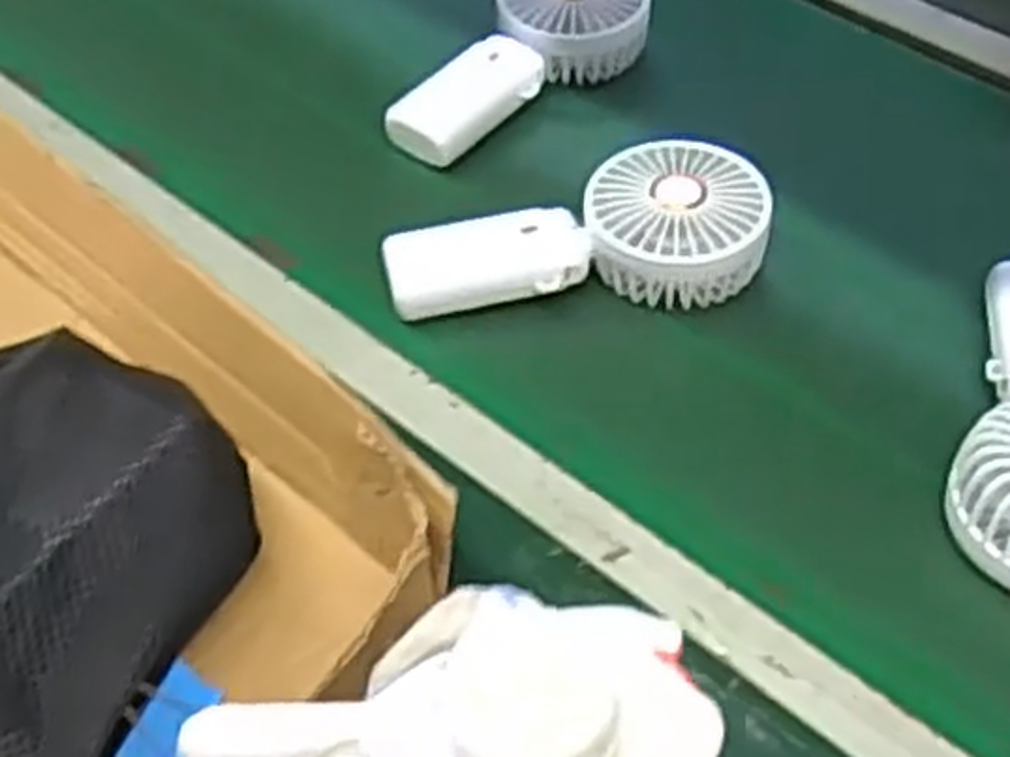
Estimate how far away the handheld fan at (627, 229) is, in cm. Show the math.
Opposite edges: (384, 239), (772, 220)
Real span ≈ 18.8 cm
Span in pixels = √((772 - 384)² + (239 - 220)²) = 388 px
Focal length ≈ 1290 px
Depth = focal length · real span / span in pixels = 1290 · 18.8 / 388 = 62.5 cm
